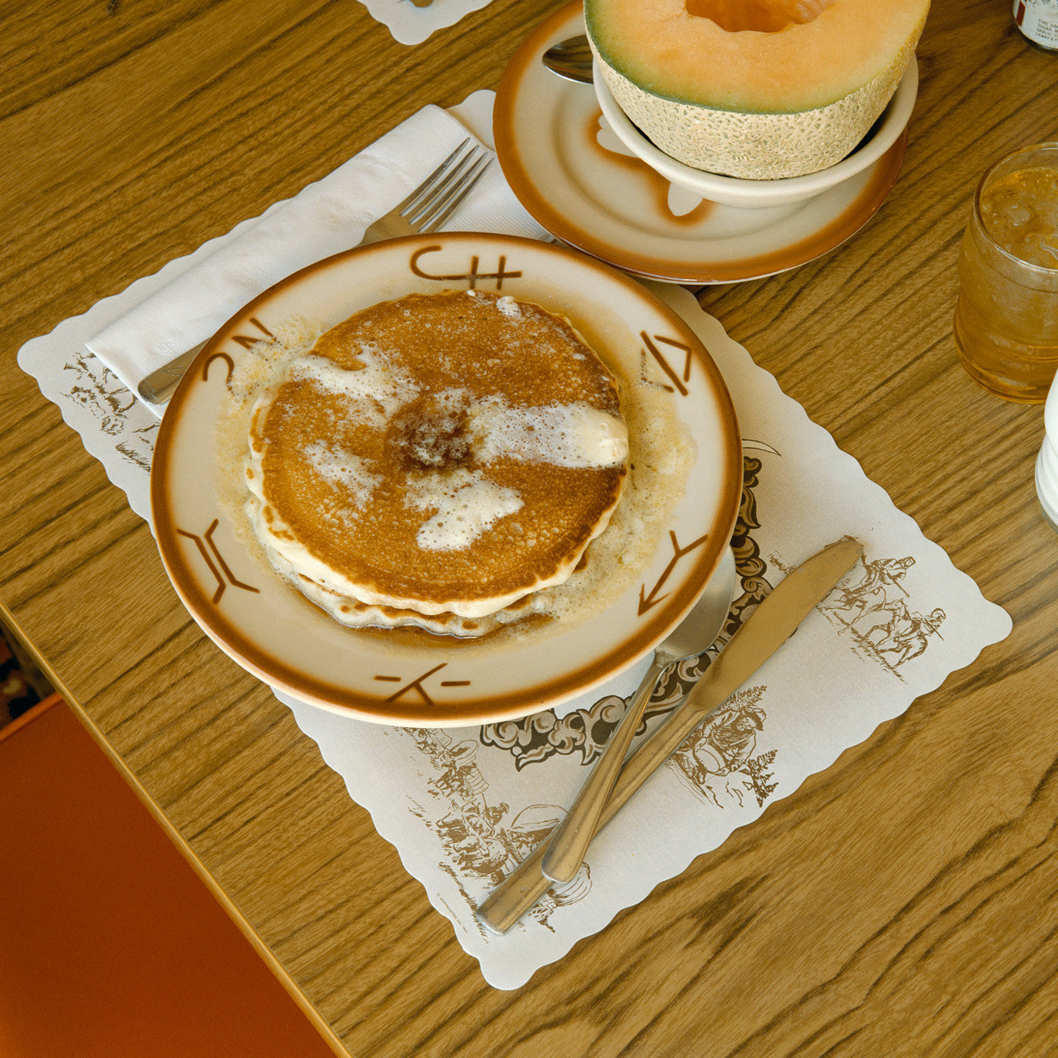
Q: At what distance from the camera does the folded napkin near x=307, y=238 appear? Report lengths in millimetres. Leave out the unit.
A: 745
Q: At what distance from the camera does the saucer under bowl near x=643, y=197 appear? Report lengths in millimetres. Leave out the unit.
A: 739
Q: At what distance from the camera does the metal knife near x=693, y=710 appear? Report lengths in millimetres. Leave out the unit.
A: 622
